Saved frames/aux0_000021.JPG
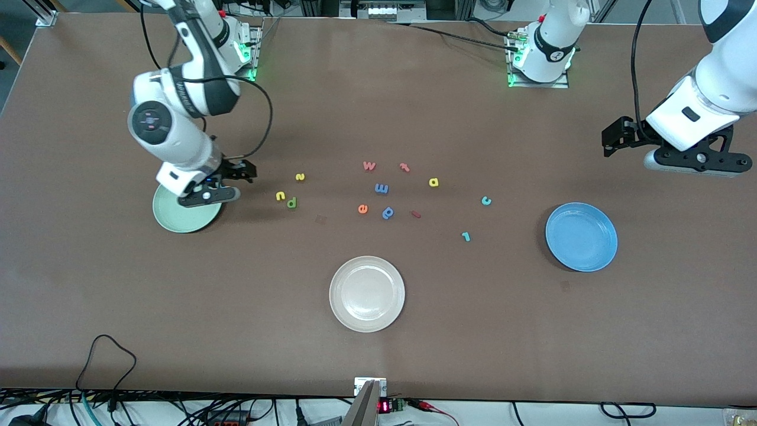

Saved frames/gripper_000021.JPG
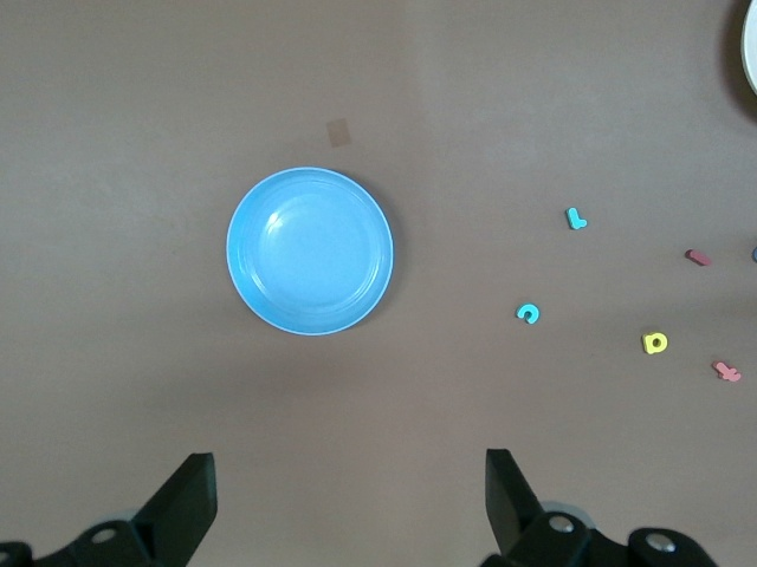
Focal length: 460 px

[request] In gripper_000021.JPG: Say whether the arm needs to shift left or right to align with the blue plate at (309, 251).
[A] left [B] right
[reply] A
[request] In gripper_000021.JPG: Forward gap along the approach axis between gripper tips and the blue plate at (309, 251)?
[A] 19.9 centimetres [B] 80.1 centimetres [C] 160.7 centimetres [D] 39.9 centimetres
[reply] D
